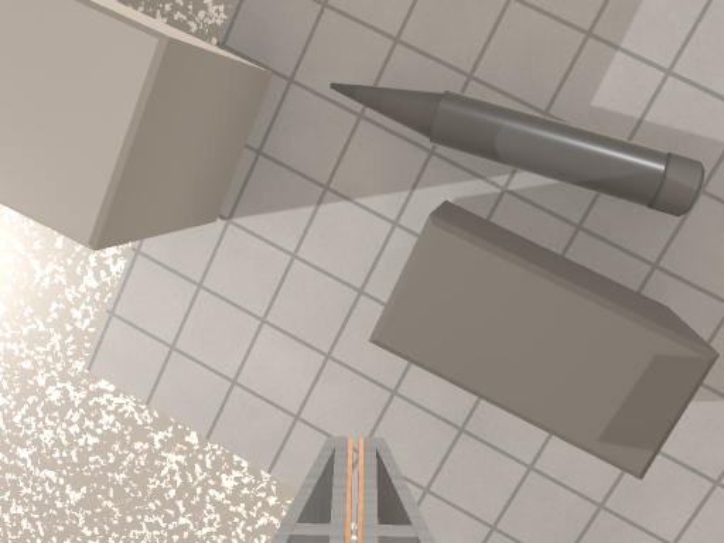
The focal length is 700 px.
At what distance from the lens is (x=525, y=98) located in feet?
0.57

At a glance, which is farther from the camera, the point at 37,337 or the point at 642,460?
the point at 37,337

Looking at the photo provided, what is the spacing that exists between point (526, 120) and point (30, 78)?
0.11 metres

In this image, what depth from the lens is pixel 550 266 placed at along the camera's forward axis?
146mm

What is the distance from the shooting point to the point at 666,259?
174 mm

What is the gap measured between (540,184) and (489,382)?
60 mm

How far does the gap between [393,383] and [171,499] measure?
0.08 metres

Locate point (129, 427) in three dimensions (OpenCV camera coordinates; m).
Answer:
(-0.071, 0.048, 0.213)

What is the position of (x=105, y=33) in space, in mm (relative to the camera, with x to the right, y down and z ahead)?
(-47, -44, 127)

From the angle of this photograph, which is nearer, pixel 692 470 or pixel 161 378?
pixel 692 470

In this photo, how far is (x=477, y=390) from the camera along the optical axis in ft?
0.47

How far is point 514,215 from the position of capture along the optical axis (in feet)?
0.59

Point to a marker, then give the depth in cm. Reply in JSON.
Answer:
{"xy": [540, 146], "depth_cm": 16.2}

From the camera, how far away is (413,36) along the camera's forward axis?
6.96 inches

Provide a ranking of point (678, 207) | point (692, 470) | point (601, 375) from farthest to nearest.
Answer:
point (692, 470), point (678, 207), point (601, 375)

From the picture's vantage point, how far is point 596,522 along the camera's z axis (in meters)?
0.19

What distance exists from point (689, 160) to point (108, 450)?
183 millimetres

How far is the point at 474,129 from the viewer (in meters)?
0.17

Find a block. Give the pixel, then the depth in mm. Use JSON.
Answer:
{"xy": [543, 338], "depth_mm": 137}
